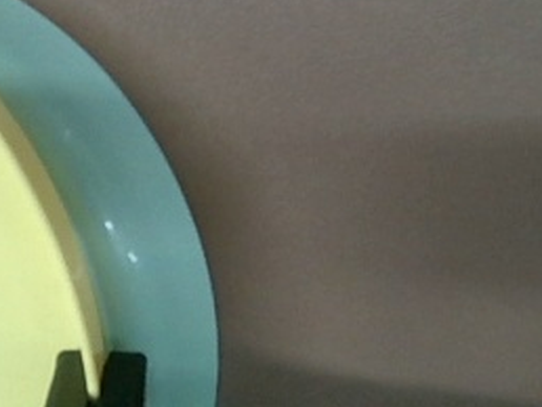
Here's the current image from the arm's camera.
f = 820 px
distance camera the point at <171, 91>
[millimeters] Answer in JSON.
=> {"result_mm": 175}
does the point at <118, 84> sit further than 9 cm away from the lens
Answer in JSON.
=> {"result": true}
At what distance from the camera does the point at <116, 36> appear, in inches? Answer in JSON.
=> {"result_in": 6.9}
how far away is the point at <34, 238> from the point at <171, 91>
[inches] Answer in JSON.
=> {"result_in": 1.8}
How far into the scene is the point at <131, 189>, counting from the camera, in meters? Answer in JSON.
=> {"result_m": 0.178}
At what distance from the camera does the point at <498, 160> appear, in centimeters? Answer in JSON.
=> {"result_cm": 16.3}
